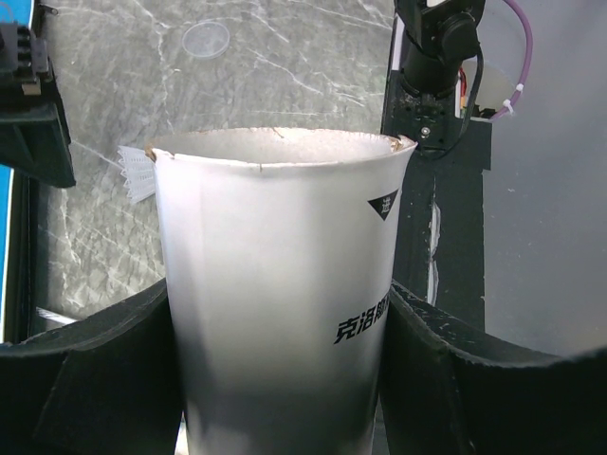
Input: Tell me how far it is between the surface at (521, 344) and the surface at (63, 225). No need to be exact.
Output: around 19 in
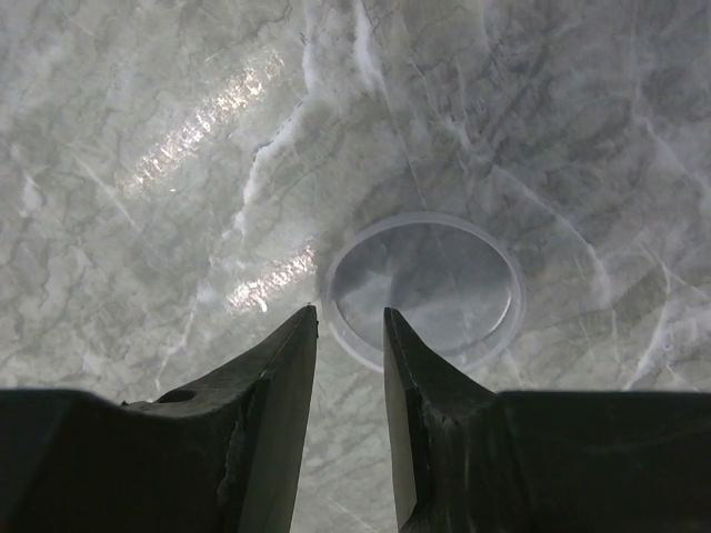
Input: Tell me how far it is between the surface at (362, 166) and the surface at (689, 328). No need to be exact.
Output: around 5 in
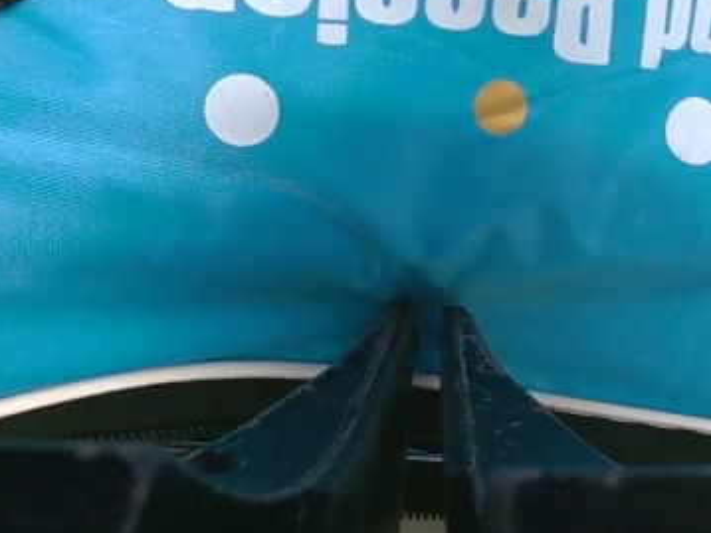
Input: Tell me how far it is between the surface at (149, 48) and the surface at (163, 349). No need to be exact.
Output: around 2 in
